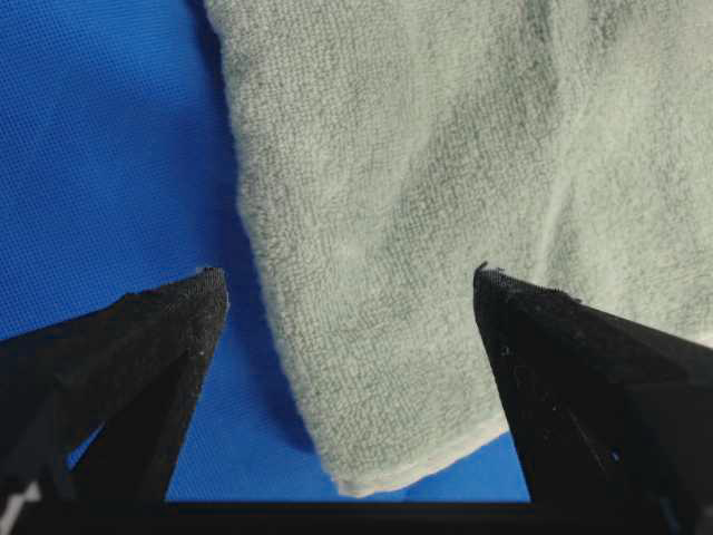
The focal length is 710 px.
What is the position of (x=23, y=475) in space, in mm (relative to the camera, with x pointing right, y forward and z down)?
(-40, 89, 27)

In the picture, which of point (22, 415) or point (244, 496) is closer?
point (22, 415)

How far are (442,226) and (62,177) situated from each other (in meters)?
0.102

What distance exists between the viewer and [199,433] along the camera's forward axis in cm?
19.8

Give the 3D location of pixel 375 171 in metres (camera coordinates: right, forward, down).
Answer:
(0.009, 0.195, -0.025)

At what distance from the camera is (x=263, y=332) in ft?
0.652

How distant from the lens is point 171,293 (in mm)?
140

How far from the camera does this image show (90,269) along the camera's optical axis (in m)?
0.182

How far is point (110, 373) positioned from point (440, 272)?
0.382 ft

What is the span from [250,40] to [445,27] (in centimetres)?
5.6

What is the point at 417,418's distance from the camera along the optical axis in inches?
7.88

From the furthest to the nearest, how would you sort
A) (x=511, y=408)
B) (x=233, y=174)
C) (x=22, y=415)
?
1. (x=233, y=174)
2. (x=511, y=408)
3. (x=22, y=415)

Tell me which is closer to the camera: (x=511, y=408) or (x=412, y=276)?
(x=511, y=408)

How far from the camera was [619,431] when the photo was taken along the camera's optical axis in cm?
9.1

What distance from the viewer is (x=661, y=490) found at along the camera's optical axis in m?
0.085

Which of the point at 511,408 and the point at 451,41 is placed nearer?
the point at 511,408

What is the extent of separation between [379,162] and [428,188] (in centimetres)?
1.6

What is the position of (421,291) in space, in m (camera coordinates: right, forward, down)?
(0.022, 0.200, 0.008)

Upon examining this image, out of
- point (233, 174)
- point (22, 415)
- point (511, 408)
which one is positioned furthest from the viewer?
point (233, 174)

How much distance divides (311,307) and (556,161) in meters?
0.087

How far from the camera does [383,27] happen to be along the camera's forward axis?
19.2 centimetres

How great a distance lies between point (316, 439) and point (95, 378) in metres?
0.099

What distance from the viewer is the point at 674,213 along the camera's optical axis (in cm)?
23.1
